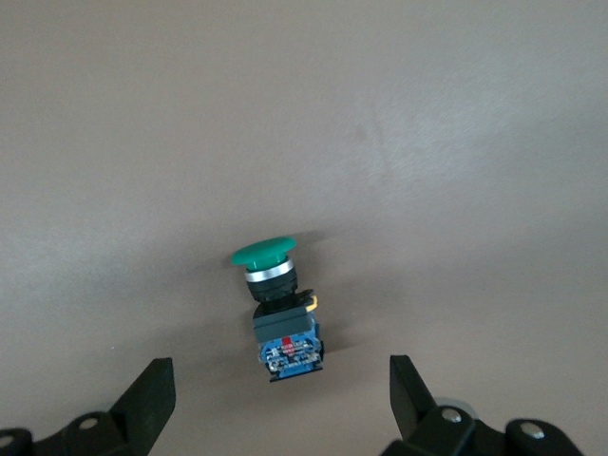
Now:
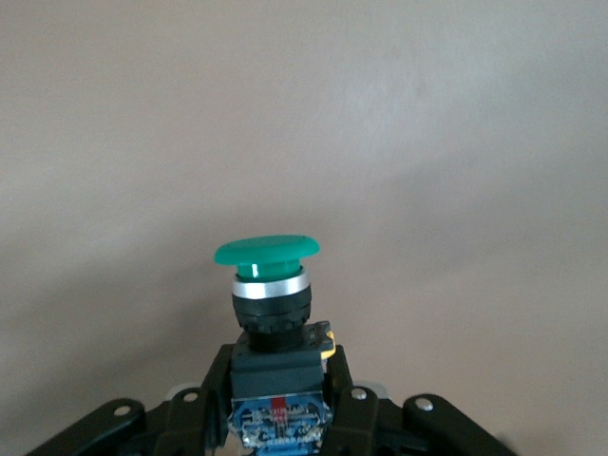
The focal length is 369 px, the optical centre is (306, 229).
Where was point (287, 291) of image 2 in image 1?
moved
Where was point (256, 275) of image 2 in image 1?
moved
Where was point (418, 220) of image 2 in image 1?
[369, 336]
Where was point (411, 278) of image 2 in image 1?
[354, 403]
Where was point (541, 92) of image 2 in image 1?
[529, 204]
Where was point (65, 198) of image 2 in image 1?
out of view
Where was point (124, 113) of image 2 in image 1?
[44, 171]
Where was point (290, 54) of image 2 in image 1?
[238, 127]
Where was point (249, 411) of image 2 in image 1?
moved
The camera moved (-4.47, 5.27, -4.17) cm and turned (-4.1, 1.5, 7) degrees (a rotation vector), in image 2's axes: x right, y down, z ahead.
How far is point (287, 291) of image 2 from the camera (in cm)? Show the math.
Match in image 1: it moved, so can't triangulate
Estimated depth ~ 12.7 cm
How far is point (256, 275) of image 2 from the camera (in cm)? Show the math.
Match in image 1: it moved, so can't triangulate
Estimated depth ~ 12.9 cm
